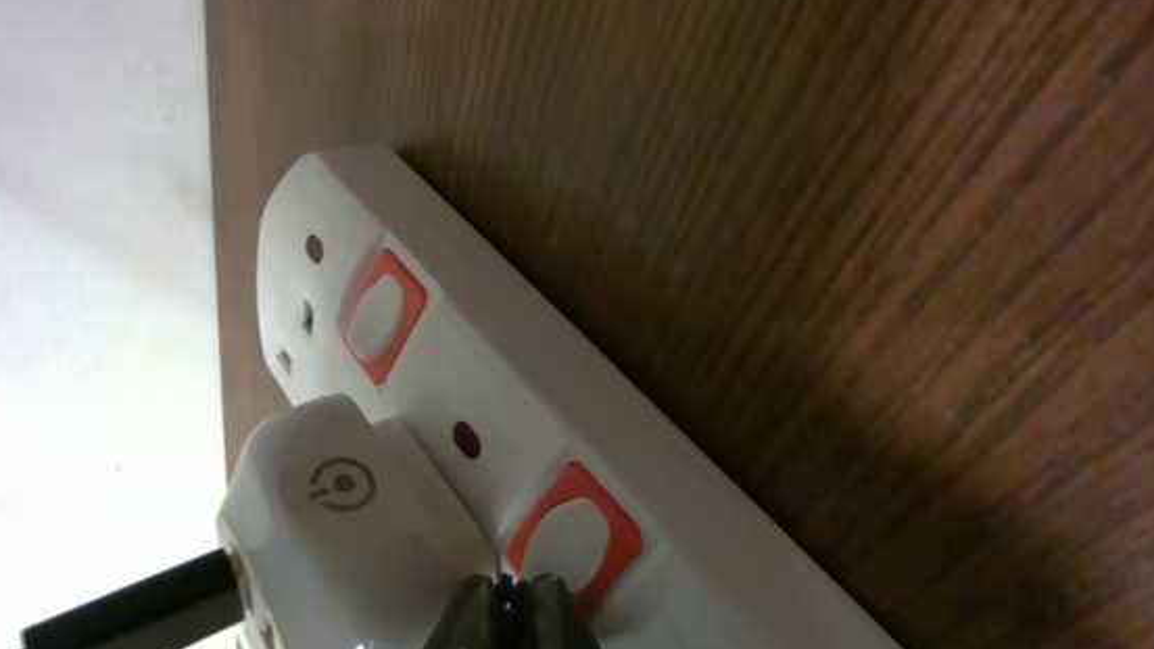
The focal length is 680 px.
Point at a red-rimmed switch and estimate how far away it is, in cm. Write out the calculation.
Position in the image: (579, 537)
Edge pixels: (537, 507), (619, 574)
Apparent size = √((619 - 537)² + (574 - 507)²) = 106 px
Physical size ≈ 1.5 cm
Depth = focal length · physical size / apparent size = 680 · 1.5 / 106 = 9.6 cm
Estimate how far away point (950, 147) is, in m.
0.068
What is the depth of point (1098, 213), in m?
0.061
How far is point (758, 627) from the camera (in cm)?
8.1
